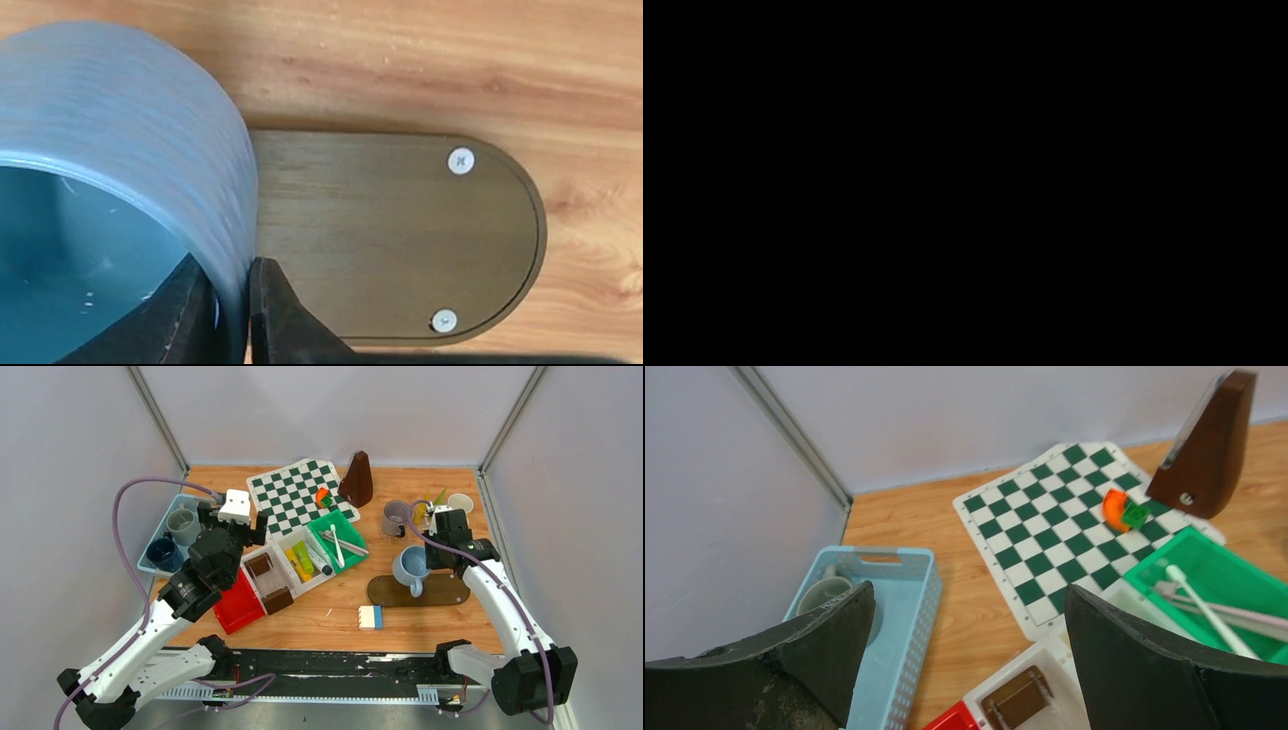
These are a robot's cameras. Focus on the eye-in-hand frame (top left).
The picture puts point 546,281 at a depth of 31.9 cm.
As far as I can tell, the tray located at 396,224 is 27.4 cm from the camera.
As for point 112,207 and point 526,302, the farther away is point 526,302.
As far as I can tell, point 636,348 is 33.8 cm from the camera.
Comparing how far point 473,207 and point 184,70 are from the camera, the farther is point 473,207.
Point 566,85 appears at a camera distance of 29.5 cm.
